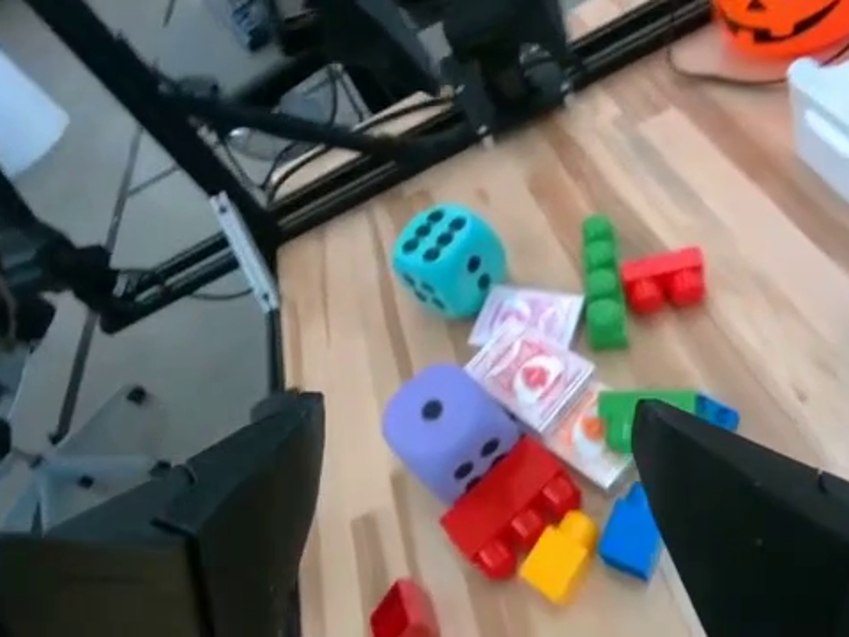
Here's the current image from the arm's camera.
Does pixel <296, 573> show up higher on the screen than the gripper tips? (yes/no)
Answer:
No
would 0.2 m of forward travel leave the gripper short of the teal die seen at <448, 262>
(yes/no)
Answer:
Yes
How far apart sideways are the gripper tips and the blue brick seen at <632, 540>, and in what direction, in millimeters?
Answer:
Right: 119 mm
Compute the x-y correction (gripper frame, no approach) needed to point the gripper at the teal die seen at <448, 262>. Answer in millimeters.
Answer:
Right: 7 mm; down: 75 mm
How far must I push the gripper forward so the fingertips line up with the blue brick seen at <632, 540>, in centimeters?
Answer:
19.7 cm
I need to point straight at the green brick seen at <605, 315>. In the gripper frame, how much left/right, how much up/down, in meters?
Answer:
Right: 0.132 m; down: 0.103 m
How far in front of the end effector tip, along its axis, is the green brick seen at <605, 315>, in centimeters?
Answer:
34.0 cm
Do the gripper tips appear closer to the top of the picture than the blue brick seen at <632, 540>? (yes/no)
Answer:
Yes
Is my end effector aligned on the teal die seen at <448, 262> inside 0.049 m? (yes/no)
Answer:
No
